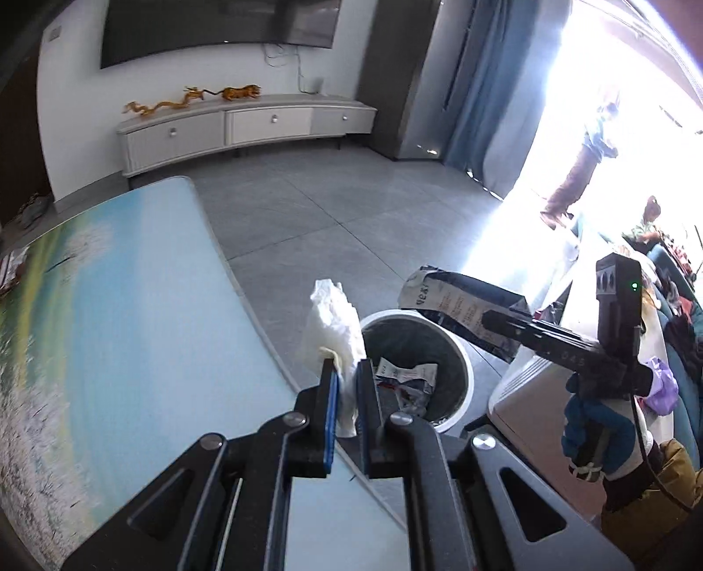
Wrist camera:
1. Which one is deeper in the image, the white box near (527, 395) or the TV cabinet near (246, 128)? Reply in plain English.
The TV cabinet is the farther one.
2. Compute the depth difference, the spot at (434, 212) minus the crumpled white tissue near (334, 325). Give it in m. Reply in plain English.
About 1.302m further away.
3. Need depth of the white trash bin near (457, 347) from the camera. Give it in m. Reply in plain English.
The depth is 0.477m.
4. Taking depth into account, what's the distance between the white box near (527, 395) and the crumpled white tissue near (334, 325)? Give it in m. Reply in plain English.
Around 0.524m.
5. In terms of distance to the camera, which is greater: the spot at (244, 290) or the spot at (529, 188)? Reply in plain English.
The spot at (529, 188) is deeper.
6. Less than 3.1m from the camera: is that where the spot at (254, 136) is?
Yes
